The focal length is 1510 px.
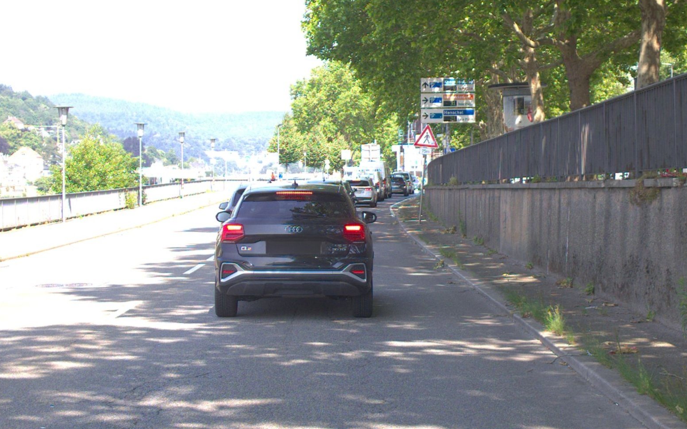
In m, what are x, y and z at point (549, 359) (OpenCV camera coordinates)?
(1.79, 1.25, 13.16)

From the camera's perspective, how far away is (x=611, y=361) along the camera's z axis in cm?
1192

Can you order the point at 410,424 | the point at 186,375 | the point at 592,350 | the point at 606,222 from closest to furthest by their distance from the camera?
1. the point at 410,424
2. the point at 186,375
3. the point at 592,350
4. the point at 606,222

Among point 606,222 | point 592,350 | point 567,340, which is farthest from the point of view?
point 606,222

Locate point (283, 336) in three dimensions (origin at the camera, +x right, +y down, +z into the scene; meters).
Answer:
(-0.60, 1.20, 14.94)

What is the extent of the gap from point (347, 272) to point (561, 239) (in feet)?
25.0

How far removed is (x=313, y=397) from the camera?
10.8 m

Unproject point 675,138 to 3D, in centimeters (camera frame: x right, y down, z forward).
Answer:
(347, -79, 1581)

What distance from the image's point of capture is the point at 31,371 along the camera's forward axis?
12.1 m

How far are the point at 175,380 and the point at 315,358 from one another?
67.0 inches

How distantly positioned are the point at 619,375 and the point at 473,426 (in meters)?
2.23

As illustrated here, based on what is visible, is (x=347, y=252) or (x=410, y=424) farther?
(x=347, y=252)

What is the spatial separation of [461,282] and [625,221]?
541cm

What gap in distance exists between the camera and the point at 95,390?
36.1 ft

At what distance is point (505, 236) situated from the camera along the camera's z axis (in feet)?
104

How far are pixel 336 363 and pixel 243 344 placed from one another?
161 centimetres

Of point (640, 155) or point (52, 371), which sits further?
point (640, 155)

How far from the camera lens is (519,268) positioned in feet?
81.6

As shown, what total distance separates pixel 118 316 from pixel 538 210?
11.0m

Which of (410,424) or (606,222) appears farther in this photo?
(606,222)

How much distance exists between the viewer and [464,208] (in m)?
43.4

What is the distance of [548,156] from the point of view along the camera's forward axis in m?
26.0

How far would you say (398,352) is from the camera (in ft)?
44.9
